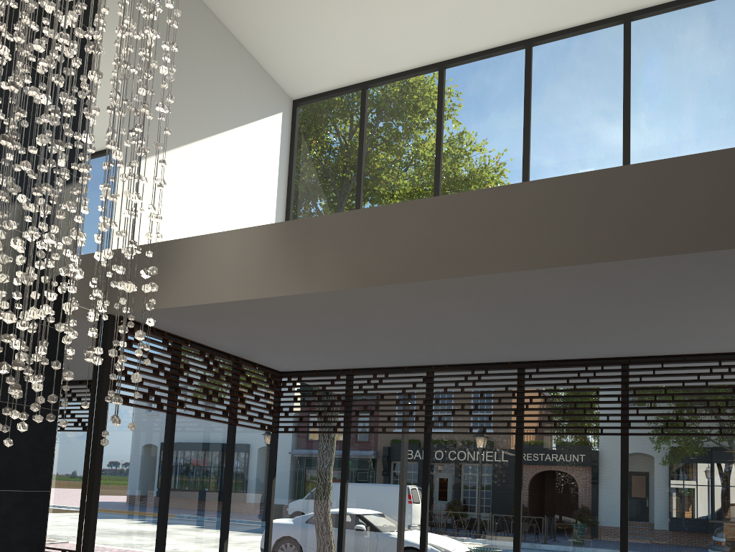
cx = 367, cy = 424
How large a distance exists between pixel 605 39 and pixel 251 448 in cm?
506

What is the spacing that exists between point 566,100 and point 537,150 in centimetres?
50

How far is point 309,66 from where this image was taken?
6.45 metres

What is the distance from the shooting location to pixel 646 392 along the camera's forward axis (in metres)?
5.13

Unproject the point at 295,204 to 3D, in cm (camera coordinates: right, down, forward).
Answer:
(-80, -244, 687)

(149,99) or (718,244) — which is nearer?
(718,244)

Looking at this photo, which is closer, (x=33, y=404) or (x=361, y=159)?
(x=33, y=404)

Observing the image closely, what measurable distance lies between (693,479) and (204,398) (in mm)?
4195

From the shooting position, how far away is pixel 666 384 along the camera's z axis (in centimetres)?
507

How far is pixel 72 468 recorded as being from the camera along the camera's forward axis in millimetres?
4389

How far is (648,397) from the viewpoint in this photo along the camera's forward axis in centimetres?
512

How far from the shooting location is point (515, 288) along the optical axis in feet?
11.8

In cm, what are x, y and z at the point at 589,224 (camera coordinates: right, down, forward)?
(115, -103, 319)

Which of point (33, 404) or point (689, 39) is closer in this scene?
point (33, 404)

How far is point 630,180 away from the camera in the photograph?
10.3ft

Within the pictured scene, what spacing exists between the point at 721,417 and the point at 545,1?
3.91 metres

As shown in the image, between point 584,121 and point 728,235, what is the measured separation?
328 cm

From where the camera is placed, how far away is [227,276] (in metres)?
4.17

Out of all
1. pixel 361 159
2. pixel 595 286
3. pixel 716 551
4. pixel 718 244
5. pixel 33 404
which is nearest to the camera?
pixel 33 404

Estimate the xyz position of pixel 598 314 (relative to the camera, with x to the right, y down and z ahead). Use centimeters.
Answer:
(150, -72, 402)

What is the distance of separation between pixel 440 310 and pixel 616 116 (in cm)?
298

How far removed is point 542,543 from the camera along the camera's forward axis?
5.35 m

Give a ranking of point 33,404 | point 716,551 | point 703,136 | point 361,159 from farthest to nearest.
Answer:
1. point 361,159
2. point 703,136
3. point 716,551
4. point 33,404
